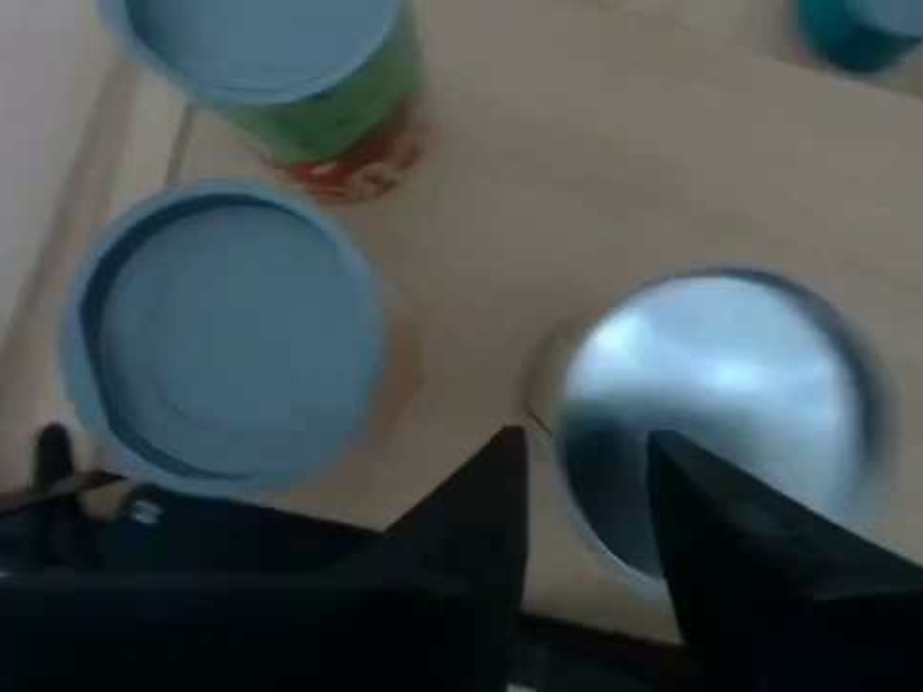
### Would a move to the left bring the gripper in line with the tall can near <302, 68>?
Yes

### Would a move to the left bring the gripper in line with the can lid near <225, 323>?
Yes

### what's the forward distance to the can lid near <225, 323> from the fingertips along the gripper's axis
2.7 cm

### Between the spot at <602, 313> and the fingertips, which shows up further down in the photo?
The fingertips

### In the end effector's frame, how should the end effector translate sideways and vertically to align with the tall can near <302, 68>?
6.1 cm to the left / 6.7 cm up

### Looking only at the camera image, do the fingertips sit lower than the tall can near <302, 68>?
Yes

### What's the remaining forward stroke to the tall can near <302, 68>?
4.7 cm

